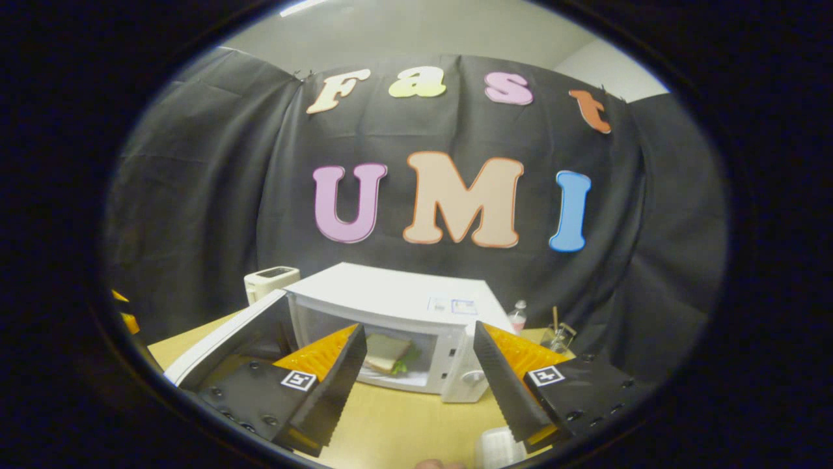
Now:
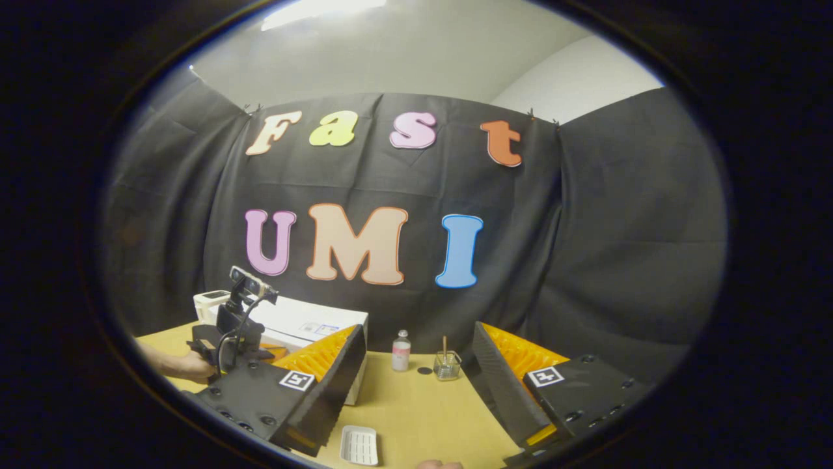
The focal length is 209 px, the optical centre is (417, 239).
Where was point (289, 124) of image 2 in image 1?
[357, 81]
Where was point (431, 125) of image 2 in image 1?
[524, 85]
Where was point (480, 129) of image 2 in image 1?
[569, 95]
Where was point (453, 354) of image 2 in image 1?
[563, 327]
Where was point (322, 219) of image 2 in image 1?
[425, 169]
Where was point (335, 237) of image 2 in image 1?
[442, 190]
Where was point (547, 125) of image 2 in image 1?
[618, 101]
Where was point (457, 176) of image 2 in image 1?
[562, 135]
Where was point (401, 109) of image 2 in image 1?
[487, 69]
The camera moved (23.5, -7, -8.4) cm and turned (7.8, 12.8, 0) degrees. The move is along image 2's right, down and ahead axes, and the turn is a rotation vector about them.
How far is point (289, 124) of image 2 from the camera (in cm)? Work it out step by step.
In image 1: (357, 81)
Lens distortion: too large to triangulate
Depth: about 75.2 cm
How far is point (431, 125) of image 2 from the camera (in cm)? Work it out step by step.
In image 1: (524, 85)
Lens distortion: too large to triangulate
Depth: about 79.7 cm
